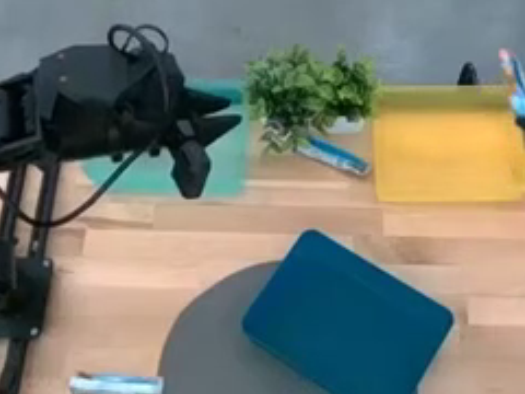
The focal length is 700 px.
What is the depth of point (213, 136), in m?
0.757
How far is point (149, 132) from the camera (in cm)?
70.2
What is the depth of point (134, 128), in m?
0.692
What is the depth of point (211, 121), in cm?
74.0
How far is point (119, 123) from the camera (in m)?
0.675
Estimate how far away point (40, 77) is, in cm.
58.8
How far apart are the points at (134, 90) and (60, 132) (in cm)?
8.2
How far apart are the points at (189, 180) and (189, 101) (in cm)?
11.8
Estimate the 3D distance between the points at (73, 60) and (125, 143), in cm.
11.2
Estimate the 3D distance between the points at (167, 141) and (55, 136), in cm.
11.2
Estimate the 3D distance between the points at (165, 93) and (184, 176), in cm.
8.2
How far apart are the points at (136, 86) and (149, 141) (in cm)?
5.8
